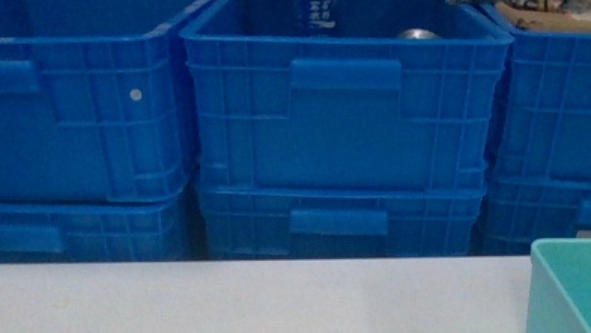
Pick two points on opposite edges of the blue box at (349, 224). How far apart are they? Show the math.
Real span ≈ 29.3 cm
Endpoints: (204, 222), (472, 227)
Apparent span = √((472 - 204)² + (227 - 222)²) = 268 px
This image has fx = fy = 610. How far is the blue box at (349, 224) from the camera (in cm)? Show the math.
Depth = focal length · real span / apparent span = 610 · 29.3 / 268 = 66.7 cm
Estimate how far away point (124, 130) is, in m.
0.56
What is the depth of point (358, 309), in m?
0.55
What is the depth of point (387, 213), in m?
0.65
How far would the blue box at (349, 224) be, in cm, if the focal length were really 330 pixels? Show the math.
Depth = focal length · real span / apparent span = 330 · 29.3 / 268 = 36.1 cm
